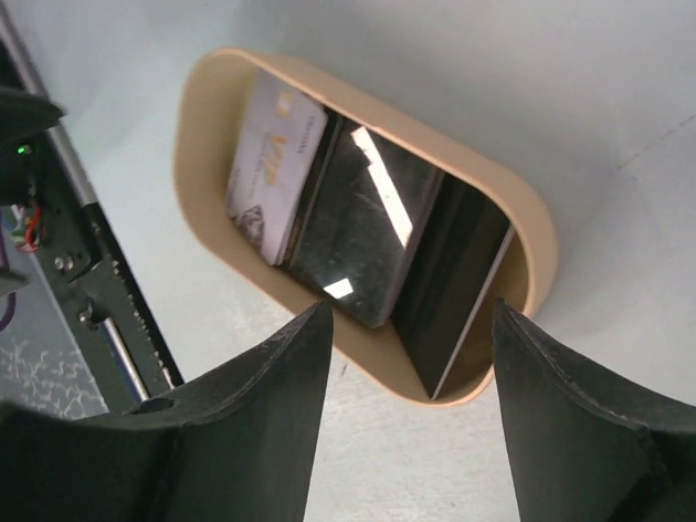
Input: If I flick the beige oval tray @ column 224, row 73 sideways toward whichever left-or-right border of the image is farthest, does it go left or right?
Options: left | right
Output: right
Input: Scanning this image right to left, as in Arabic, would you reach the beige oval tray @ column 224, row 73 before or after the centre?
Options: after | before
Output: after
